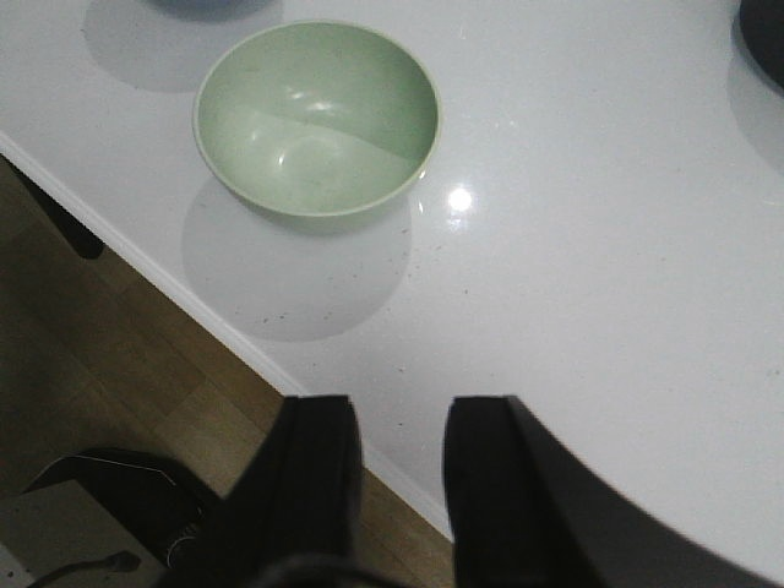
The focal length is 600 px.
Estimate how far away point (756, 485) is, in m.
0.317
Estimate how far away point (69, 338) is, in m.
1.081
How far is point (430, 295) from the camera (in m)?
0.351
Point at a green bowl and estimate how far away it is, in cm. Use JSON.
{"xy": [316, 116], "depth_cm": 37.7}
